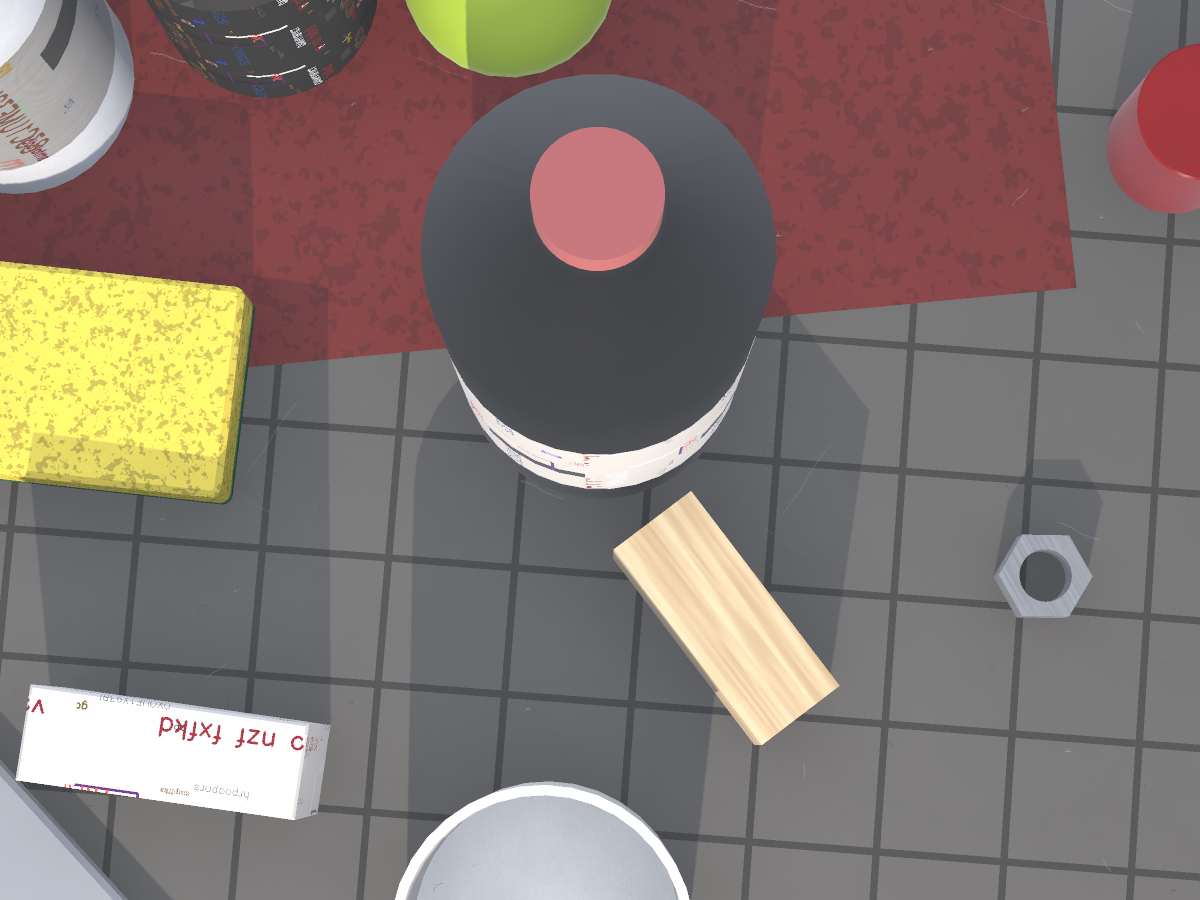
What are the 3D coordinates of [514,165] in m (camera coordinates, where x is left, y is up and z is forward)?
(0.020, 0.067, 0.728)

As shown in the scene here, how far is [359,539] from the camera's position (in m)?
0.990

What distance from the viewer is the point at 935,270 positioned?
0.998 meters

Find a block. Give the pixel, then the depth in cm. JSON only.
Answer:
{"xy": [724, 619], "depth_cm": 94.1}

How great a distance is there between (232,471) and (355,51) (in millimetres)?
141

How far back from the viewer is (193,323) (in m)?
0.964

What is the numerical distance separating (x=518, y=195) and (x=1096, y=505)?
335 millimetres

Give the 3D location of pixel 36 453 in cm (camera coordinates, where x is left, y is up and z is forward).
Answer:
(17.5, -0.1, 96.1)

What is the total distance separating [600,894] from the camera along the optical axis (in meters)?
0.976

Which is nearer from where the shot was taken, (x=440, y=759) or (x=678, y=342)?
(x=678, y=342)

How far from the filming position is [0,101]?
34.62 inches

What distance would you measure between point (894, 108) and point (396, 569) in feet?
0.720

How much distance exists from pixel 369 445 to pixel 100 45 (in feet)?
0.506

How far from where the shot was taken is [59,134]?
3.102 feet

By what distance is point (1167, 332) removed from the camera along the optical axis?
99.6 cm

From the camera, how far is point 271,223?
1000mm

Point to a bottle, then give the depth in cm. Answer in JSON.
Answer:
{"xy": [598, 279], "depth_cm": 70.8}

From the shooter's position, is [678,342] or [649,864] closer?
[678,342]
